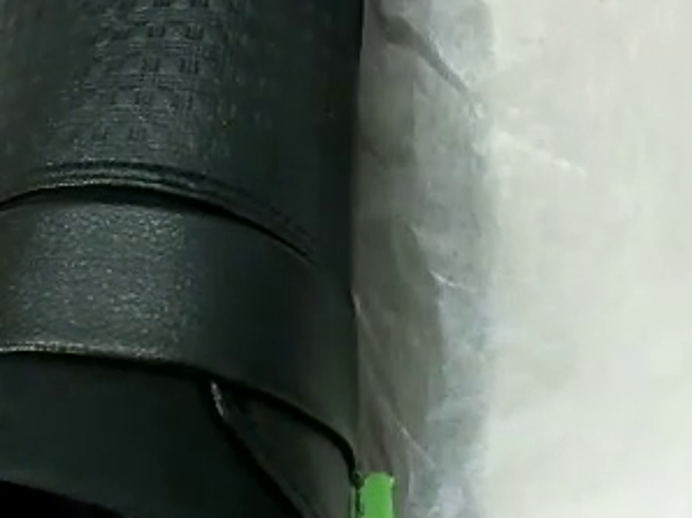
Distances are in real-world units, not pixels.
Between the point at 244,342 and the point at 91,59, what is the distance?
43 millimetres

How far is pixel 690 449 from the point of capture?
199 millimetres

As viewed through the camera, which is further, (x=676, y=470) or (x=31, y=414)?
(x=676, y=470)

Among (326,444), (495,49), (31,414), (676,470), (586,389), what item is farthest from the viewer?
(676,470)

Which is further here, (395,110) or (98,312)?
(395,110)

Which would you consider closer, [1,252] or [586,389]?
[1,252]

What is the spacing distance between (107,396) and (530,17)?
0.297ft

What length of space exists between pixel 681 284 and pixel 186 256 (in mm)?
119

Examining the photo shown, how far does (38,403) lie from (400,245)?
0.252 ft

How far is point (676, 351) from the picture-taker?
181mm

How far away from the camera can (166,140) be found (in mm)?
104

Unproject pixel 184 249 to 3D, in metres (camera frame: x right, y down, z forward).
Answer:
(-0.019, -0.001, 0.100)

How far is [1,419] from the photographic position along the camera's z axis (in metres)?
0.09

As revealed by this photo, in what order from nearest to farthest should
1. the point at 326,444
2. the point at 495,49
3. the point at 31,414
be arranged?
the point at 31,414
the point at 326,444
the point at 495,49

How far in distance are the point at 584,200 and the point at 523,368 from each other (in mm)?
34

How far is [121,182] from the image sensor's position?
10.2 cm

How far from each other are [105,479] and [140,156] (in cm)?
4.0

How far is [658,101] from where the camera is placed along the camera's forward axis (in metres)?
0.15

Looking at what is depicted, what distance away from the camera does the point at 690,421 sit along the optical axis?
194mm

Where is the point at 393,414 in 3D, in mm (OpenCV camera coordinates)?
(9, 30, 162)

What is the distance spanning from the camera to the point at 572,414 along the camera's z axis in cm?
16.9

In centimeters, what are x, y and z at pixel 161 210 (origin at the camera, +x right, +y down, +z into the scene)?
(-2.3, -0.6, 10.2)

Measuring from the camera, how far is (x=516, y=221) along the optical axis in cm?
14.6
